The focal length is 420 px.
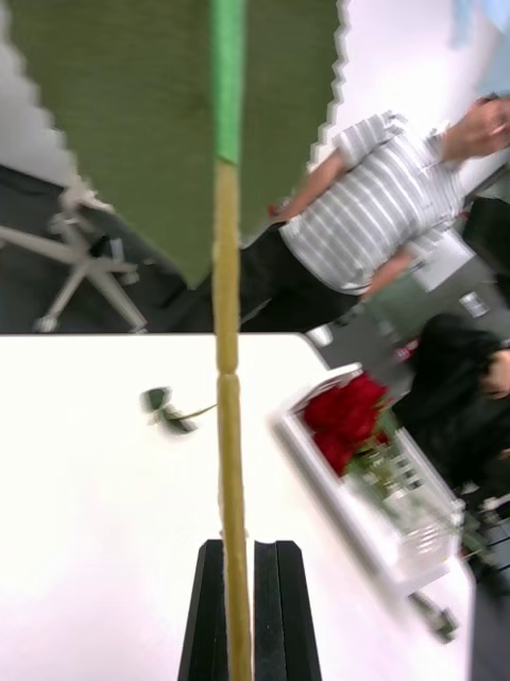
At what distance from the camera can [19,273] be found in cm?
160.8

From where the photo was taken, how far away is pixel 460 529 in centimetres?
75.7

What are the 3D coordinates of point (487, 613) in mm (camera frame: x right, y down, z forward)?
(1523, 1771, 2676)

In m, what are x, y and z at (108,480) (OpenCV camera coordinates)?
(-0.152, 0.148, 0.440)

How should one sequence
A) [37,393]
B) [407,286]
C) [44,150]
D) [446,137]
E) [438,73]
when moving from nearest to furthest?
[37,393], [446,137], [44,150], [438,73], [407,286]

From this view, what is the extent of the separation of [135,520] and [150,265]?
6.819ft

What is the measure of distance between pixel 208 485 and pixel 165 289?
1.88 metres

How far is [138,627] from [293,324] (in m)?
1.14

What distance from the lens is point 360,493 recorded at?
813mm

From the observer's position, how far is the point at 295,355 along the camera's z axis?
1.05 metres

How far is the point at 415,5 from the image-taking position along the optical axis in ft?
8.27

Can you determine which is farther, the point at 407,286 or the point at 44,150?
the point at 407,286

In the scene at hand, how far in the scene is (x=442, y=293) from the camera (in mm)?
5056

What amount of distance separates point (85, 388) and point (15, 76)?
1.76m

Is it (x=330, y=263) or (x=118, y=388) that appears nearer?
(x=118, y=388)

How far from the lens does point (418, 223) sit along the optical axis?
4.067 feet

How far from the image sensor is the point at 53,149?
1.97 meters

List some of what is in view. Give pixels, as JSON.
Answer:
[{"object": "big green leaf", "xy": [128, 118]}]
